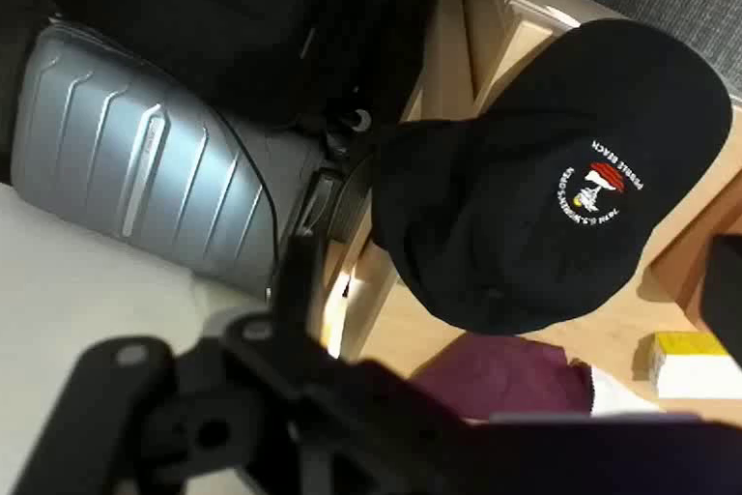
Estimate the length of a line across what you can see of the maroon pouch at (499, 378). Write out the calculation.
True size: about 16.3 cm
Opposite edges: (416, 372), (592, 385)
Size in pixels = sqrt((592 - 416)^2 + (385 - 372)^2) = 176 px
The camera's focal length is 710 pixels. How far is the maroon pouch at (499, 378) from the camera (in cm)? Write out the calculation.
Distance from the camera = focal length * true size / size in pixels = 710 * 16.3 / 176 = 65.8 cm
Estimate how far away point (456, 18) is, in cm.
107.5
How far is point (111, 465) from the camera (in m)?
0.085
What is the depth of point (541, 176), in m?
0.487
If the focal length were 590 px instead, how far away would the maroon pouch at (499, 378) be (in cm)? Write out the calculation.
Distance from the camera = focal length * true size / size in pixels = 590 * 16.3 / 176 = 54.6 cm
